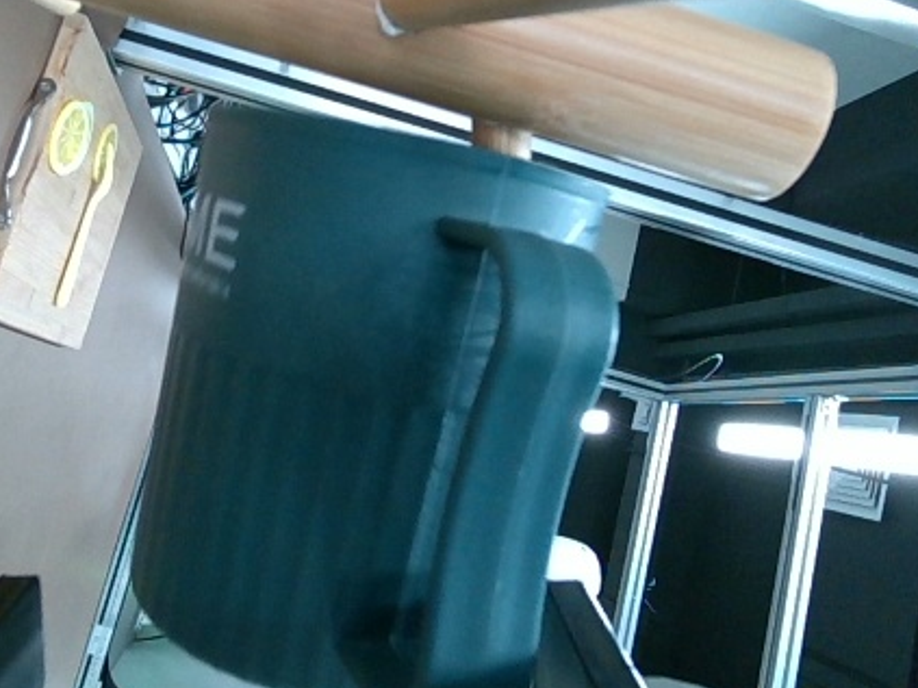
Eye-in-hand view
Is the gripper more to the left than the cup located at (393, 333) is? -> Yes
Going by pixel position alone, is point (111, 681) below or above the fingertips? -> Below
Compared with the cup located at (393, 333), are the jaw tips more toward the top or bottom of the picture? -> Bottom
